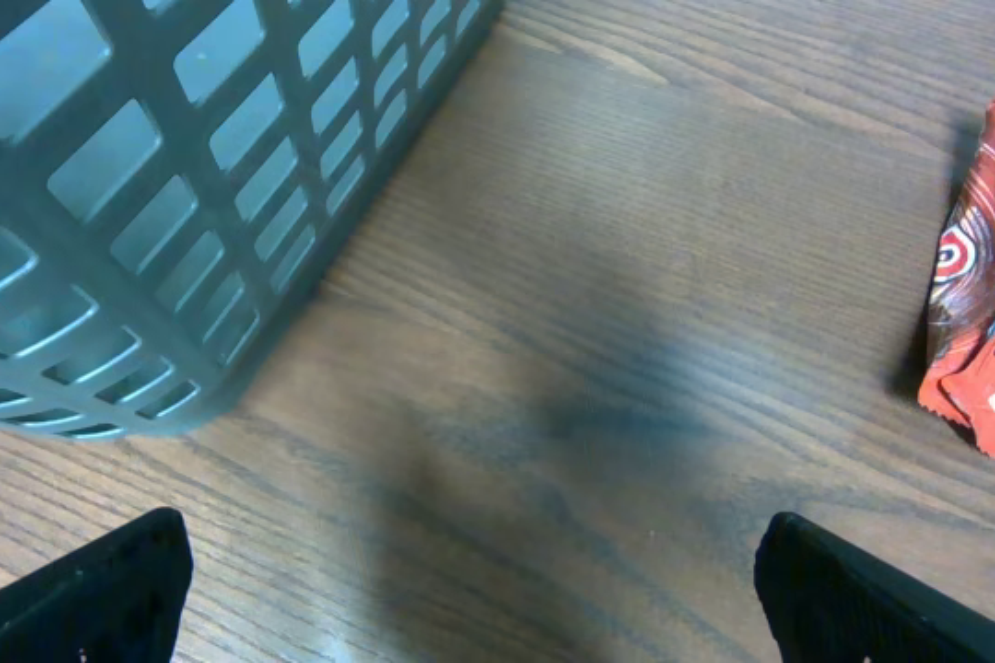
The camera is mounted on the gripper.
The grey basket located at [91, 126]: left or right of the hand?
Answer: The side of the gripper that the grey basket located at [91, 126] is on is the left.
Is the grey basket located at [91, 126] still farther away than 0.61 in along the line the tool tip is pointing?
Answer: yes
